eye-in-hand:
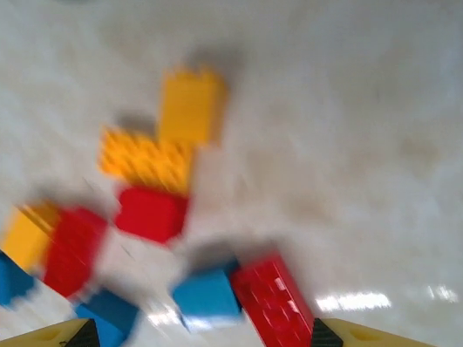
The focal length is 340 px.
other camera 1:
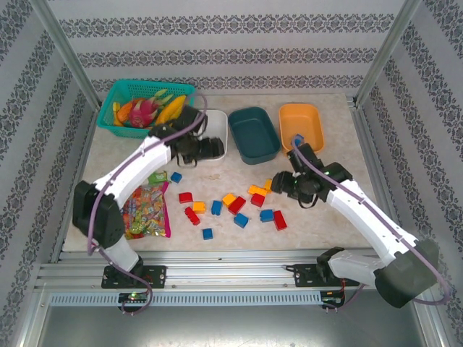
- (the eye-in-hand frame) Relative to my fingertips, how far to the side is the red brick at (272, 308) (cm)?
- 4.2 cm to the right
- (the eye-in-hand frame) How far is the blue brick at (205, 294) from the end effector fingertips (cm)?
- Around 11.9 cm
